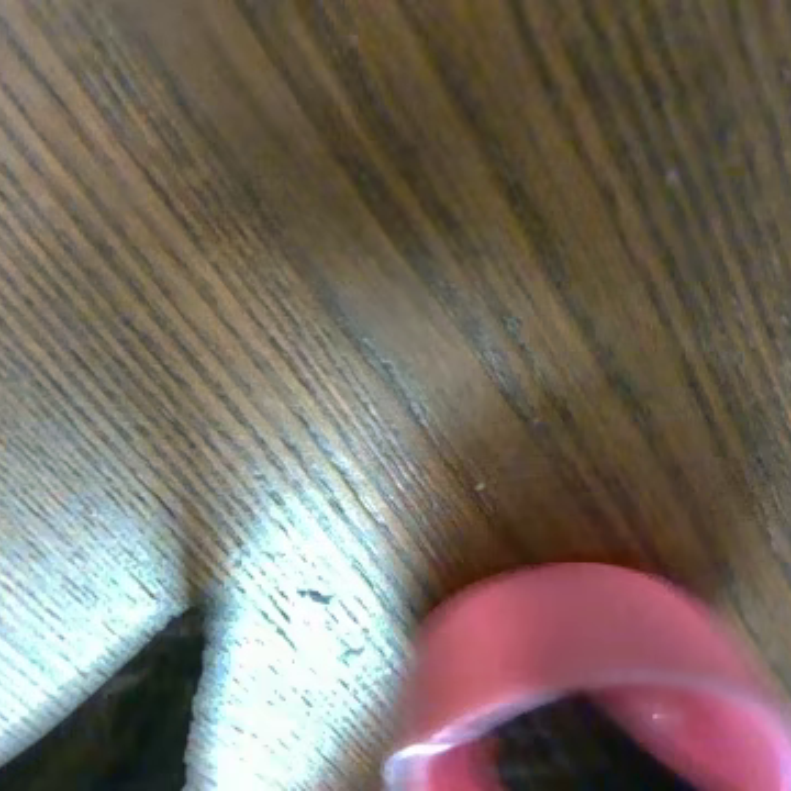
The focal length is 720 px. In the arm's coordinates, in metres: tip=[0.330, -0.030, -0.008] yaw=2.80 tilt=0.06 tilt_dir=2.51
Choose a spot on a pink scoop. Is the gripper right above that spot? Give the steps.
Pink scoop: pixel (570, 627)
Where the gripper would land: (351, 628)
Error right in the picture ≈ 0.025 m
Error up in the picture ≈ 0.012 m
Picture right, in the arm's axes = (cos(yaw), sin(yaw)) = (cos(2.80), sin(2.80)) = (-0.942, 0.335)
Picture up, in the arm's axes = (-sin(yaw), cos(yaw)) = (-0.335, -0.942)
Move = error right · picture right + error up · picture up = 0.025 · (-0.942, 0.335) + 0.012 · (-0.335, -0.942) = (-0.028, -0.003) m
Goal = tip + move = (0.330, -0.030) + (-0.028, -0.003) = (0.302, -0.033) m
Distance to move = √((-0.028)² + (-0.003)²) = 0.028 m
Lined up (within 0.02 m)? 0.028 ≥ 0.02, so no
